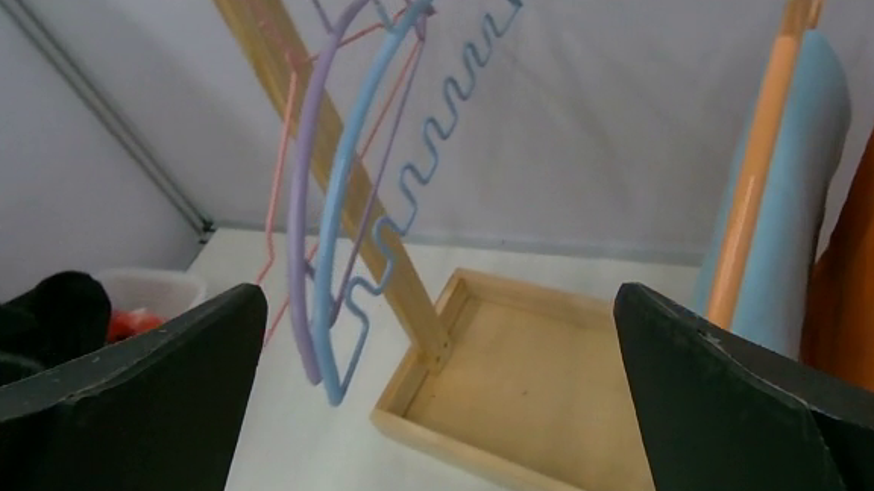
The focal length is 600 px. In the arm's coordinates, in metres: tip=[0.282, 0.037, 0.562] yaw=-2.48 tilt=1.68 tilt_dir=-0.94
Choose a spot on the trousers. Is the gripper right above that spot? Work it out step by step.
Trousers: pixel (806, 193)
Spot straight below the gripper: below the picture
Error right in the picture ≈ 0.181 m
Error up in the picture ≈ 0.169 m
Picture right, in the arm's axes = (cos(yaw), sin(yaw)) = (cos(-2.48), sin(-2.48)) = (-0.789, -0.614)
Picture up, in the arm's axes = (-sin(yaw), cos(yaw)) = (0.614, -0.789)
Move = error right · picture right + error up · picture up = 0.181 · (-0.789, -0.614) + 0.169 · (0.614, -0.789) = (-0.039, -0.244) m
New position = tip + move = (0.282, 0.037) + (-0.039, -0.244) = (0.243, -0.207) m
Length of the move = √((-0.039)² + (-0.244)²) = 0.247 m
Lined up (within 0.02 m)? 0.247 ≥ 0.02, so no
